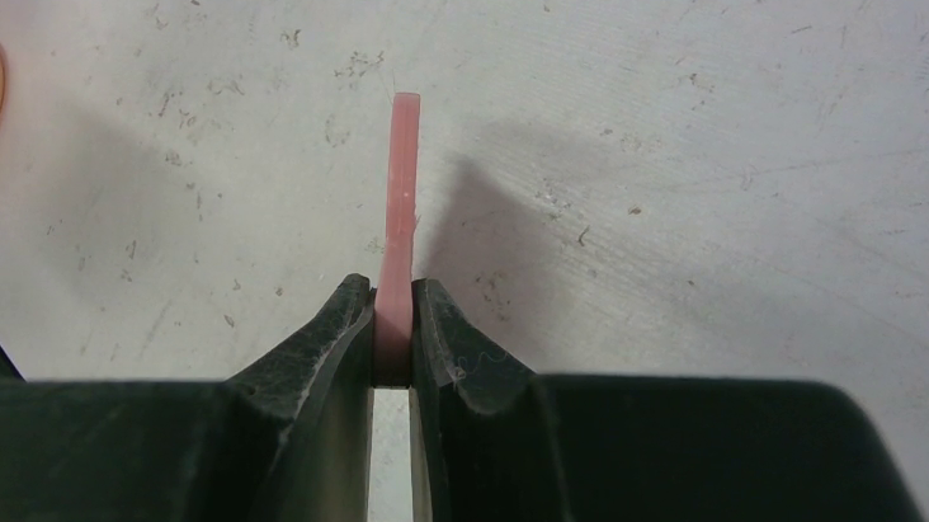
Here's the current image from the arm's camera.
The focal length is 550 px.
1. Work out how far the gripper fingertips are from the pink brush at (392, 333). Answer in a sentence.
Measured at the fingertips, my distance to the pink brush at (392, 333) is 2.3 cm.
